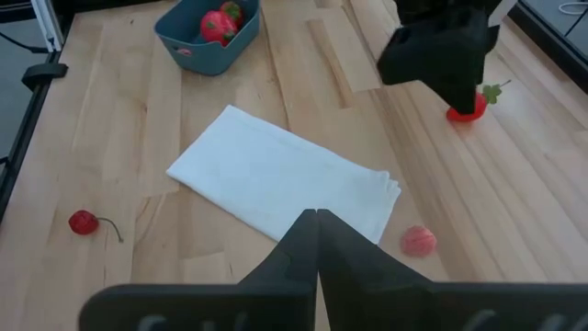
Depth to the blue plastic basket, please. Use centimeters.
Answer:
The camera is 43.6cm from the blue plastic basket.
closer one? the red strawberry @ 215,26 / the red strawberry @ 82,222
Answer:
Should be the red strawberry @ 82,222.
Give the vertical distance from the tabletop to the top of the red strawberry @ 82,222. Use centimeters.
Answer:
Its top is 1.6cm up.
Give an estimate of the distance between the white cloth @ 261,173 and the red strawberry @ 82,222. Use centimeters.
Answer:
Close to 19.0cm.
